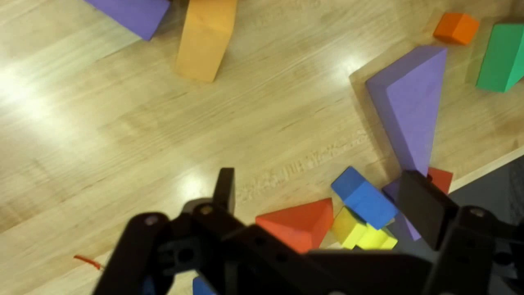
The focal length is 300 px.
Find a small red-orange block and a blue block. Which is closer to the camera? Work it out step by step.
Small red-orange block: pixel (457, 27), depth ≈ 30.4 cm
Blue block: pixel (362, 198), depth ≈ 34.8 cm
Compare the depths: 30.4 < 34.8
Answer: small red-orange block
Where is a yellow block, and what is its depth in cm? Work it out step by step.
Location: (210, 17)
Opposite edges: (182, 32), (228, 42)
Size in the image = √((228 − 182)² + (42 − 32)²) = 47 px
Real size ≈ 3.7 cm
Distance = focal length × real size / size in the image = 300 × 3.7 / 47 = 23.6 cm
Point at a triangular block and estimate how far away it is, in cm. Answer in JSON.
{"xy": [404, 86], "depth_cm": 30.1}
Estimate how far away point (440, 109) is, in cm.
37.3
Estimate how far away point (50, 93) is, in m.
0.268
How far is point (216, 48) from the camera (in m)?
0.254
